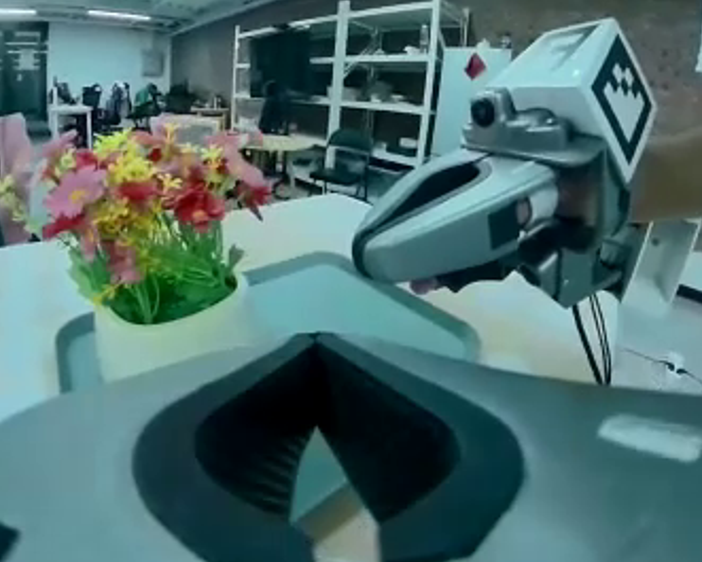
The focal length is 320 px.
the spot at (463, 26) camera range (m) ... 2.18
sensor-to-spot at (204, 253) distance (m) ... 0.21
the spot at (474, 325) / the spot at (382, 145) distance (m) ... 2.70
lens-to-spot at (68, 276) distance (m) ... 0.30
